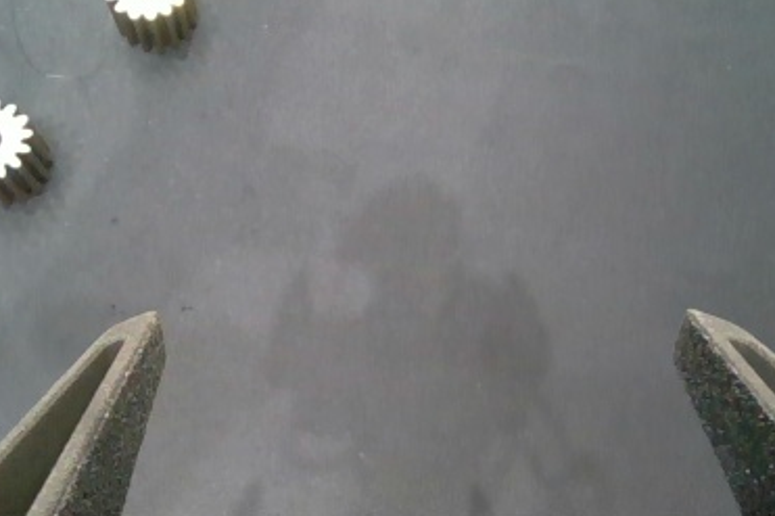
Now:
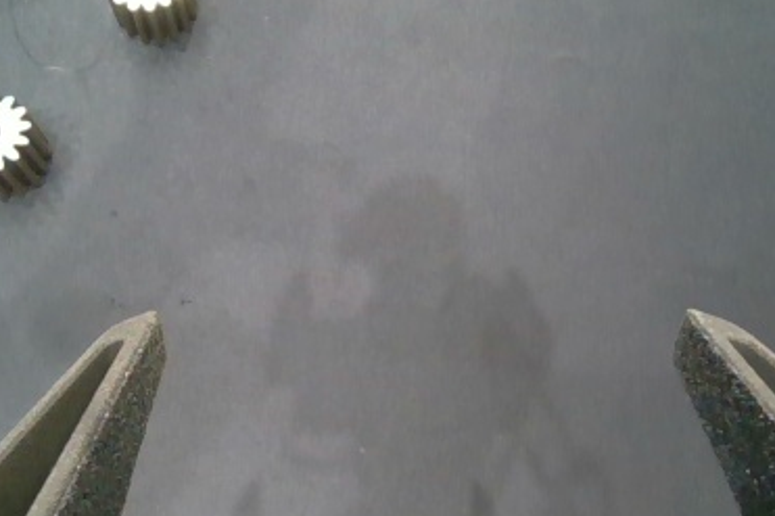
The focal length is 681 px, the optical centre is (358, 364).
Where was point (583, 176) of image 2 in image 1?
[581, 182]
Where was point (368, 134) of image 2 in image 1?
[367, 141]
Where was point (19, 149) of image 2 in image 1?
[21, 157]
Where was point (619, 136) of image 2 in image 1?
[616, 143]
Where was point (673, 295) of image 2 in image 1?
[672, 300]
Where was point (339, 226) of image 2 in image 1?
[338, 232]
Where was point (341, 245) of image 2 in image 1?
[340, 251]
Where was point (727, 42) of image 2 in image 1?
[724, 49]
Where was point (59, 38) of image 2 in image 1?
[61, 46]
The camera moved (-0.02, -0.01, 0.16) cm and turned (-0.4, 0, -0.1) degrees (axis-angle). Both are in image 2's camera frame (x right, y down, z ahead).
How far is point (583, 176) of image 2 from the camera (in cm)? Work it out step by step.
Same point in image 1: (581, 182)
Lens distortion: small
With the camera's turn undone = (581, 182) rotated by (0.4, 0, 0.1) degrees = (582, 177)
Shift in x = 582 - 583 = -1 px, too small to triangulate
Estimated depth ≈ 34.4 cm
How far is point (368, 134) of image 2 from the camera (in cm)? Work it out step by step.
Same point in image 1: (367, 141)
Lens distortion: small
With the camera's turn undone = (367, 141) rotated by (0.4, 0, 0.1) degrees = (367, 136)
Shift in y = 136 - 134 = 2 px, too small to triangulate
Estimated depth ≈ 34.3 cm
